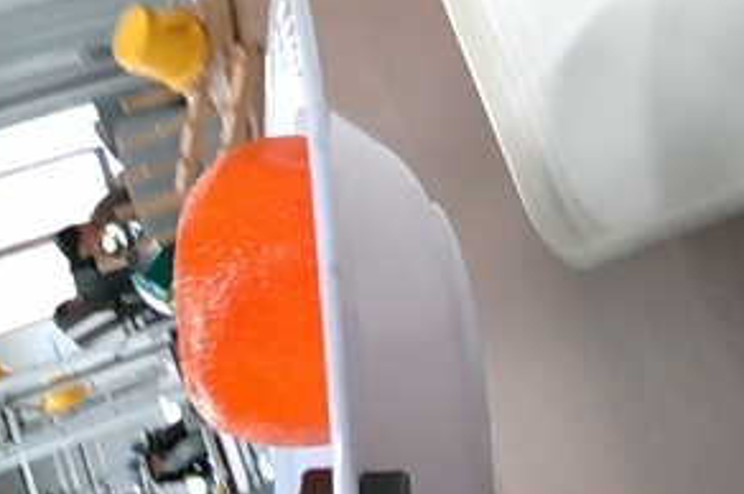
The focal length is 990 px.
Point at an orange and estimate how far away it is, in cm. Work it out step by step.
Position in the image: (248, 266)
Endpoints: (235, 148), (258, 440)
Size in pixels = sqrt((258 - 235)**2 + (440 - 148)**2) = 293 px
Physical size ~ 6.1 cm
Depth = focal length * physical size / size in pixels = 990 * 6.1 / 293 = 20.6 cm
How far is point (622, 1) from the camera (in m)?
0.32
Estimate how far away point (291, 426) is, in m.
0.20
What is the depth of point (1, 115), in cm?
128.0
